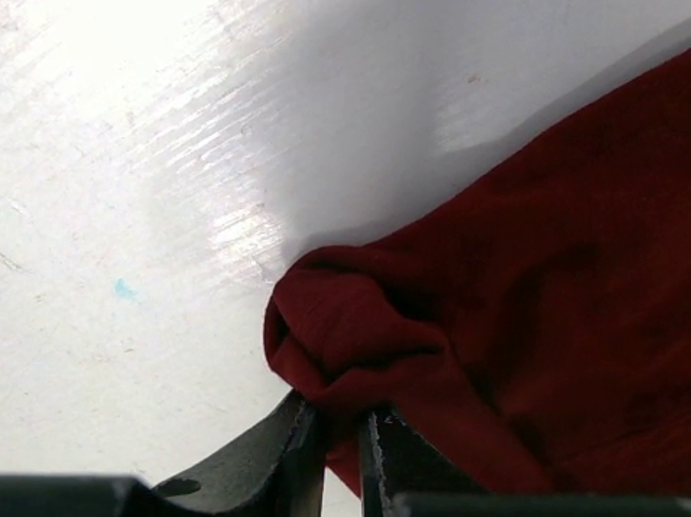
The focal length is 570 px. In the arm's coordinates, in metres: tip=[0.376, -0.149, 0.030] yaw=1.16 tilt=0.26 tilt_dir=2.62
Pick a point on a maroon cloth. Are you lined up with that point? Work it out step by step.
Maroon cloth: at (604, 321)
Spot straight below the gripper: (344, 384)
Error right in the picture ≈ 0.072 m
Error up in the picture ≈ 0.010 m
Picture right, in the arm's axes = (cos(yaw), sin(yaw)) = (cos(1.16), sin(1.16)) = (0.399, 0.917)
Picture up, in the arm's axes = (-sin(yaw), cos(yaw)) = (-0.917, 0.399)
Move = error right × picture right + error up × picture up = 0.072 × (0.399, 0.917) + 0.010 × (-0.917, 0.399) = (0.020, 0.070) m
New position = tip + move = (0.376, -0.149) + (0.020, 0.070) = (0.396, -0.079) m
Length of the move = √(0.020² + 0.070²) = 0.073 m
Lined up (within 0.02 m)? 0.073 ≥ 0.02, so no
